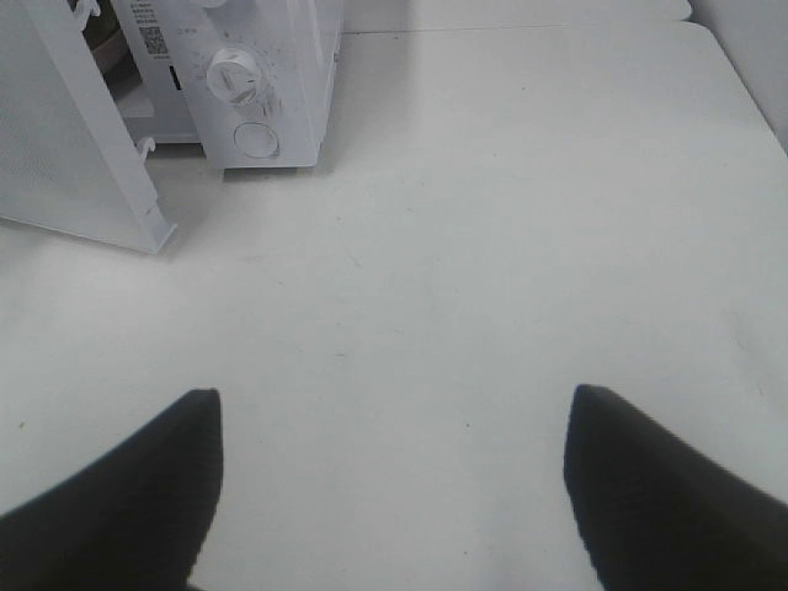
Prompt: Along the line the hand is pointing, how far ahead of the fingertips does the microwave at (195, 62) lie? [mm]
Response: 372 mm

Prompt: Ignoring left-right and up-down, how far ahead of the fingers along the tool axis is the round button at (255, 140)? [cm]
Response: 40.5 cm

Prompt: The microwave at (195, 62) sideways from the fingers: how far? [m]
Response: left 0.135 m

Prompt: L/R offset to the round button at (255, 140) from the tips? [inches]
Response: left 4.1 in

